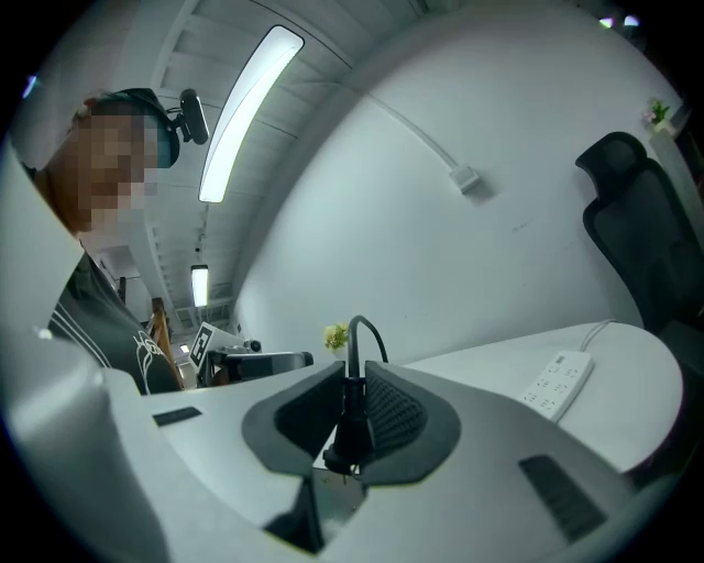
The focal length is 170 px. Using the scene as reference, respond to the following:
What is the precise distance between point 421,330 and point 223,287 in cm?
351.4

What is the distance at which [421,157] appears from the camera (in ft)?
2.067

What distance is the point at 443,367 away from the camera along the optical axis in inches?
21.81

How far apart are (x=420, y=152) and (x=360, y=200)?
0.398 metres

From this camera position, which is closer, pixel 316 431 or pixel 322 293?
pixel 316 431

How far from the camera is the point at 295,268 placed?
1.330 meters

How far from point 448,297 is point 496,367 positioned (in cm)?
34.2

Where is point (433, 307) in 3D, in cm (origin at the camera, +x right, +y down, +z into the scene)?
(36.5, 12.0, 69.0)

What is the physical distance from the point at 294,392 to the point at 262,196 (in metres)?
2.103

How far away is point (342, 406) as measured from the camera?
0.100 m

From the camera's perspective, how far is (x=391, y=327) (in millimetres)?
837

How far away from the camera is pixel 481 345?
1.843 feet

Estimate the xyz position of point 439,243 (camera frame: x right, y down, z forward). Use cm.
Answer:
(37.1, -15.7, 64.8)

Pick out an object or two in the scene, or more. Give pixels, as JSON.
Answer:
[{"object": "black plug", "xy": [350, 423]}]

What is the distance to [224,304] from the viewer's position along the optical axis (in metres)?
3.020

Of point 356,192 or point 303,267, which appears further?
point 303,267

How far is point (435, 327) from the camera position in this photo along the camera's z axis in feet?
2.275

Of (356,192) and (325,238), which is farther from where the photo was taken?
(325,238)
